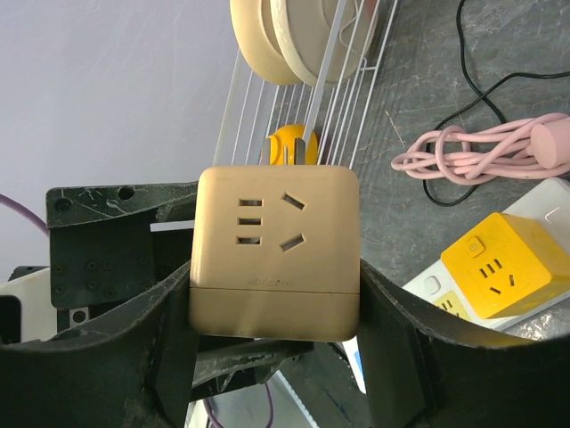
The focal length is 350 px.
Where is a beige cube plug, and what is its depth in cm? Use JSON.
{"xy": [276, 262], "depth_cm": 11.4}
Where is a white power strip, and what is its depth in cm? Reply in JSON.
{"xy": [545, 204], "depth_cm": 27.6}
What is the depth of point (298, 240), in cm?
11.6
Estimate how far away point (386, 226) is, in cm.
45.2
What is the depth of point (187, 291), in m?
0.116
